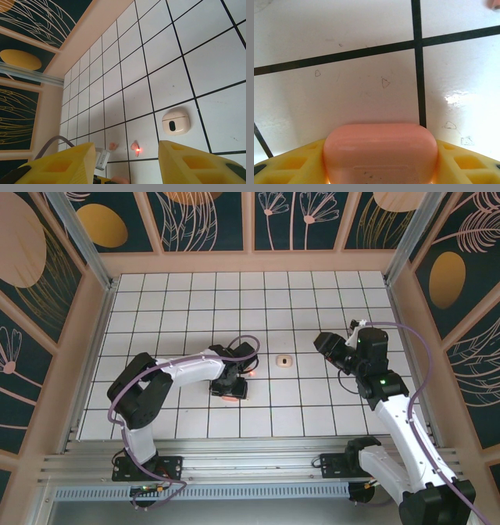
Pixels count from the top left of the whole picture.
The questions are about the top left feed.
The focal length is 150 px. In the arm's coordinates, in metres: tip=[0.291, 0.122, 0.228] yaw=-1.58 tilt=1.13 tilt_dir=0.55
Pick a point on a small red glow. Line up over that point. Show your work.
Small red glow: at (137, 150)
Where the gripper would land: (236, 153)
Error right in the image ≈ -0.196 m
Error up in the image ≈ 0.014 m
Image right, in the arm's axes = (cos(yaw), sin(yaw)) = (cos(-1.58), sin(-1.58)) = (-0.009, -1.000)
Image up, in the arm's axes = (-sin(yaw), cos(yaw)) = (1.000, -0.009)
Move = error right × image right + error up × image up = -0.196 × (-0.009, -1.000) + 0.014 × (1.000, -0.009) = (0.016, 0.196) m
Goal = tip + move = (0.291, 0.122) + (0.016, 0.196) = (0.307, 0.318) m
Length of the move = √(0.016² + 0.196²) = 0.197 m
Lined up before moving (within 0.02 m)? 0.197 ≥ 0.02, so no
